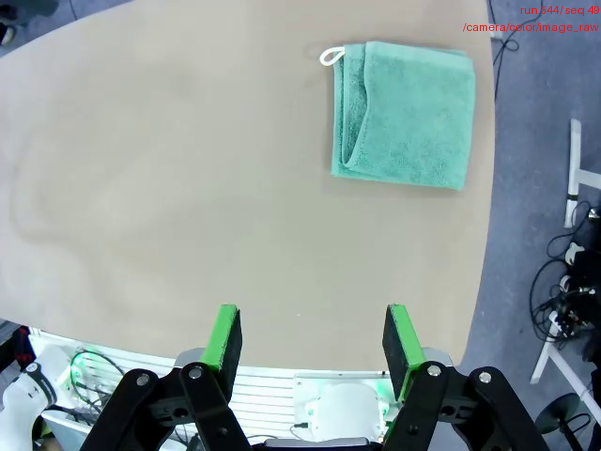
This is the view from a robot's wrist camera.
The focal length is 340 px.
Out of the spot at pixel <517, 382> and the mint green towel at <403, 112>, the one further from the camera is the spot at pixel <517, 382>.
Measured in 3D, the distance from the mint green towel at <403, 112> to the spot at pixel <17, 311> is 87.9 centimetres.
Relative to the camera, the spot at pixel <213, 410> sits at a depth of 8.3 centimetres.
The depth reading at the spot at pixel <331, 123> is 42.1 centimetres.
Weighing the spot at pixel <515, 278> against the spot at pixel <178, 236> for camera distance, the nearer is the spot at pixel <178, 236>.
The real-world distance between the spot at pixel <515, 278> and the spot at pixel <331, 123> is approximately 140.0 centimetres.
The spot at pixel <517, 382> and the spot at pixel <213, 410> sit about 207.4 centimetres from each other.
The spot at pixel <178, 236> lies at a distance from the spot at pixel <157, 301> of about 12.6 centimetres.
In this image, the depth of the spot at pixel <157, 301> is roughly 52.0 centimetres.
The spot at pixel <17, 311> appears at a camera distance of 58.1 centimetres.
